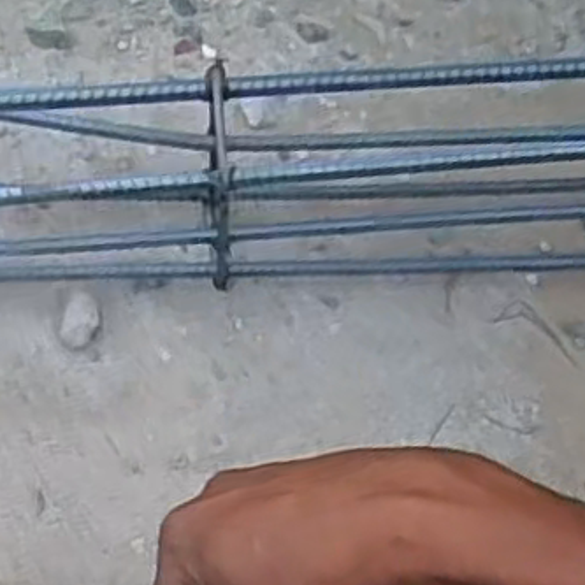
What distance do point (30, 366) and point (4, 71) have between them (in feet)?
0.658

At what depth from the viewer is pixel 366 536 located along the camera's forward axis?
0.321 meters

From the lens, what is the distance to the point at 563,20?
28.66 inches

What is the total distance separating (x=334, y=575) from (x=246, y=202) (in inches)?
13.23

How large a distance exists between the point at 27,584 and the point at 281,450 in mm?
149

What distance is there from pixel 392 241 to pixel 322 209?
0.151ft

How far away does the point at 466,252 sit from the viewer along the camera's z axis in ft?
2.130

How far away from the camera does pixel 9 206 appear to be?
0.619 m

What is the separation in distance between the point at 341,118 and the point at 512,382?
0.638ft

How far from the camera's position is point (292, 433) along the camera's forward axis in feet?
1.915

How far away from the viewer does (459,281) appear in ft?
2.097

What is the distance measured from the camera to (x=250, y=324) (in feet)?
1.988

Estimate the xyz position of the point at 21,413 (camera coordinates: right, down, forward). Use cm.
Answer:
(-14.6, 6.5, 57.1)

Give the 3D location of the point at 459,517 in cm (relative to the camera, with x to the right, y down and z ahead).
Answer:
(4.7, 6.4, 31.2)

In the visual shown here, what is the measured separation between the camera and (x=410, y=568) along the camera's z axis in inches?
12.43

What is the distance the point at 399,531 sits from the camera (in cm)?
31.7

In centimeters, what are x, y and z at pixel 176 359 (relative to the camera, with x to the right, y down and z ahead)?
(-6.5, 3.7, 59.3)
